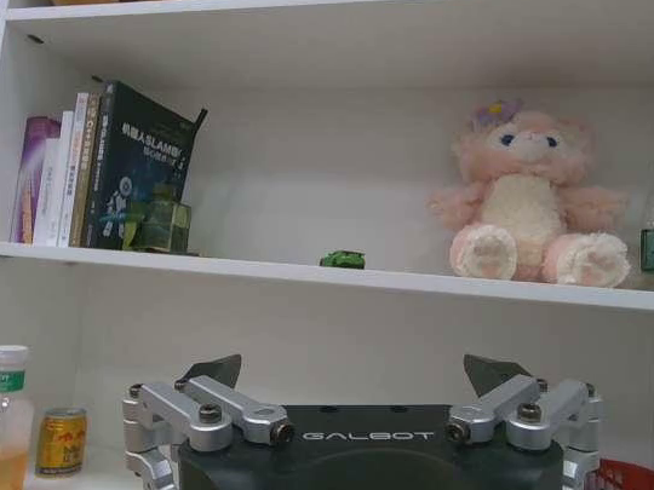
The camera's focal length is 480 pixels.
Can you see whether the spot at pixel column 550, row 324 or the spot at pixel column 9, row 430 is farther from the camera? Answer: spot at pixel column 550, row 324
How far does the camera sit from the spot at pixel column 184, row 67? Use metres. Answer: 0.802
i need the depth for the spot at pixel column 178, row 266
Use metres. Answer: 0.595
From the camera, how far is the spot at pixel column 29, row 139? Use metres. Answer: 0.747
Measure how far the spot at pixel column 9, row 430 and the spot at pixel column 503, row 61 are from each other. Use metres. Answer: 0.844
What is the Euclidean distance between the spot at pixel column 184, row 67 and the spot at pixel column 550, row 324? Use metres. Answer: 0.716
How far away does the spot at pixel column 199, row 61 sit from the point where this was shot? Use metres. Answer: 0.776
